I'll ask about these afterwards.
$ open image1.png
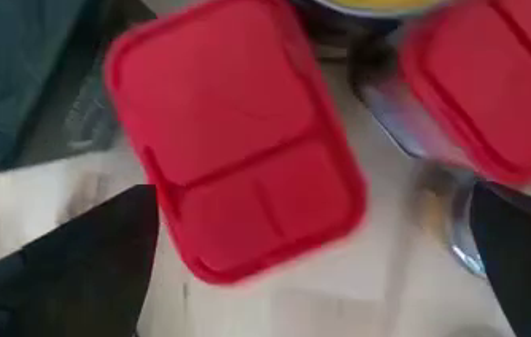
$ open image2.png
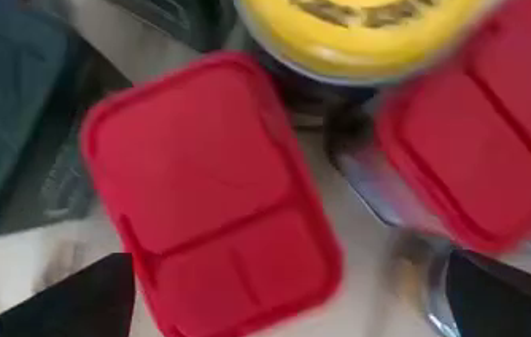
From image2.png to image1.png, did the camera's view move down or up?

down

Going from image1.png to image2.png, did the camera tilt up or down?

up

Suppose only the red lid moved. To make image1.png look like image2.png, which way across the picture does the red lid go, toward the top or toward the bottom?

toward the bottom

